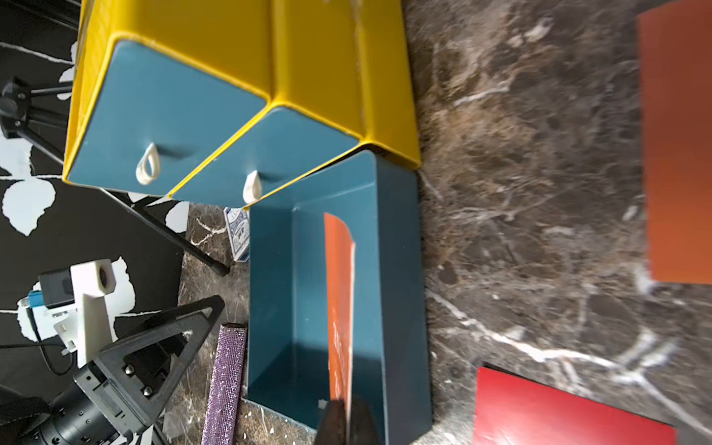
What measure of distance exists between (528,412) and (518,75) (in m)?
0.213

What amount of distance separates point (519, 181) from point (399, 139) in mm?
90

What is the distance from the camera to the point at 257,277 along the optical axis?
0.352 m

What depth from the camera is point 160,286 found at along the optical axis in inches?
26.87

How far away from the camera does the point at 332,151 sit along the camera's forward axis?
9.60 inches

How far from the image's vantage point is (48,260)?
1.823 ft

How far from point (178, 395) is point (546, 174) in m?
0.674

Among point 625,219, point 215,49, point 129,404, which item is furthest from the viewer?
point 129,404

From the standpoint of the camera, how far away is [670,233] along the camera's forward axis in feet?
0.591

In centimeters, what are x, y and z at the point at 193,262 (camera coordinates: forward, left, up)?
(61.8, 31.2, -7.1)

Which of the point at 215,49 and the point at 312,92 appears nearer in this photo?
the point at 215,49

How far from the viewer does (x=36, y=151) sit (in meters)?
0.540

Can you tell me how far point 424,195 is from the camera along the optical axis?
0.935ft

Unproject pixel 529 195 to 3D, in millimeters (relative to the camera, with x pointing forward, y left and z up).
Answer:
(230, -117, 17)

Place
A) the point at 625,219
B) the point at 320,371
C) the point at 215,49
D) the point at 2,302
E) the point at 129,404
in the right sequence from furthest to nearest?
the point at 2,302 → the point at 320,371 → the point at 129,404 → the point at 625,219 → the point at 215,49

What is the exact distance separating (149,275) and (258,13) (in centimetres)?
65.1

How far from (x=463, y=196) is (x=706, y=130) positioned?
0.130 metres

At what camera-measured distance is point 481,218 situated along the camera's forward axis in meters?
0.250

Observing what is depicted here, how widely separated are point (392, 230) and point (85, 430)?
27.5cm

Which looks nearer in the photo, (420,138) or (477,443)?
(477,443)

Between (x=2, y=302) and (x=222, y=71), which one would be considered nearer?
(x=222, y=71)

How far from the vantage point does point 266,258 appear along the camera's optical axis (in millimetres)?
362

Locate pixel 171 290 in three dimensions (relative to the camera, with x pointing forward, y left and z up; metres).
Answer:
(0.698, 0.402, -0.137)
